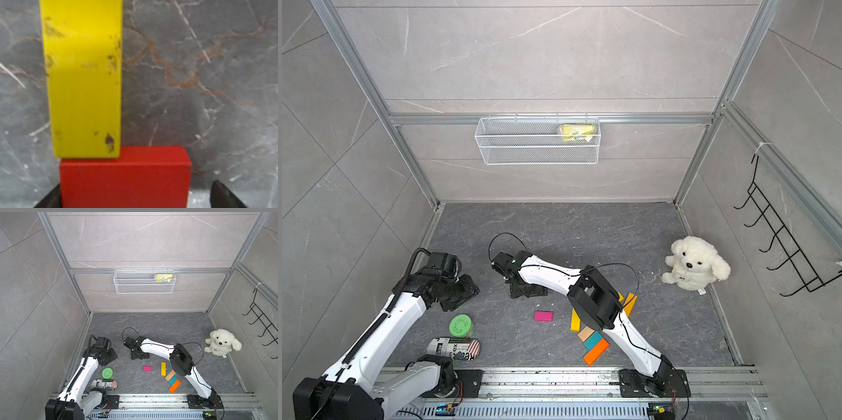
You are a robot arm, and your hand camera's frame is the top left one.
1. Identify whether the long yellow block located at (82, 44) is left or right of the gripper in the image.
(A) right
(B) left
B
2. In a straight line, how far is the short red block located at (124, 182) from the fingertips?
2.5 centimeters
